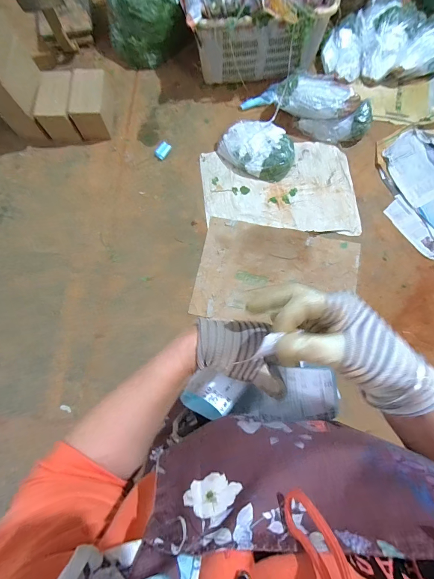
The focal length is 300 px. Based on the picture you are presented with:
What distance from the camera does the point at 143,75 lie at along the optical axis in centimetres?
160.5

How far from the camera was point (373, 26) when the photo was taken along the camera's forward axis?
144.1 cm

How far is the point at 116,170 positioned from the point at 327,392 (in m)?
1.530

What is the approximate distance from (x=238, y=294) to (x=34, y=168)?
1252 mm

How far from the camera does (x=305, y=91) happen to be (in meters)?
1.349

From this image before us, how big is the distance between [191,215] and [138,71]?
0.896m

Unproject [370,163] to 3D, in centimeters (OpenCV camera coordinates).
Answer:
(75.2, -61.9, 144.9)

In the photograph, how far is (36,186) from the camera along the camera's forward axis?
1527mm

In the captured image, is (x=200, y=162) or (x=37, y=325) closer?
(x=37, y=325)

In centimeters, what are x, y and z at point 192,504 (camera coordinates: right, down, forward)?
(-1.6, 14.3, 19.6)

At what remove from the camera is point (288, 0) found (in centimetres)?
122.0

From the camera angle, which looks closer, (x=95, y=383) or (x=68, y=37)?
(x=95, y=383)

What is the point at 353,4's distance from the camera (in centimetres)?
154.3

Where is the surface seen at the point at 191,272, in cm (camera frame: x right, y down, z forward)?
(-12.2, -8.0, 138.9)

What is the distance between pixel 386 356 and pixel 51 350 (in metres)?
1.409

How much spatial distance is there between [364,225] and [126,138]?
1.264m

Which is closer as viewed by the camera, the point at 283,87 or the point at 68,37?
the point at 283,87

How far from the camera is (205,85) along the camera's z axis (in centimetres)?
157.5

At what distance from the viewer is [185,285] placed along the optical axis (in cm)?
137.8

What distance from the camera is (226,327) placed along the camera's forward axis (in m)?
0.319

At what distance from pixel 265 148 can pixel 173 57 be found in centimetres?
75.5
